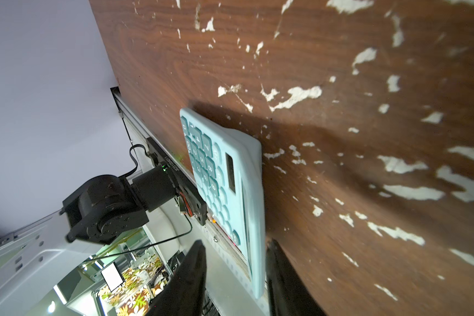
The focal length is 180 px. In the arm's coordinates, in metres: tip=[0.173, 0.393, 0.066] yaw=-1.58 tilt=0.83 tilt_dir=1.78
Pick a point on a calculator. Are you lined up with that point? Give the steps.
Calculator: at (224, 151)
Where the gripper would land if it went straight down: (300, 186)
Offset right in the image ~ -0.046 m
Offset up in the image ~ 0.020 m
Image right, in the arm's axes = (cos(yaw), sin(yaw)) = (cos(-1.58), sin(-1.58)) = (-0.009, -1.000)
Image up, in the arm's axes = (-sin(yaw), cos(yaw)) = (1.000, -0.009)
Move = offset right * image right + offset up * image up = -0.046 * (-0.009, -1.000) + 0.020 * (1.000, -0.009) = (0.020, 0.046) m
New position = tip + move = (0.173, 0.393) + (0.020, 0.046) = (0.193, 0.439) m
Length of the move = sqrt(0.020**2 + 0.046**2) = 0.050 m
Lined up (within 0.02 m)? 0.050 >= 0.02, so no
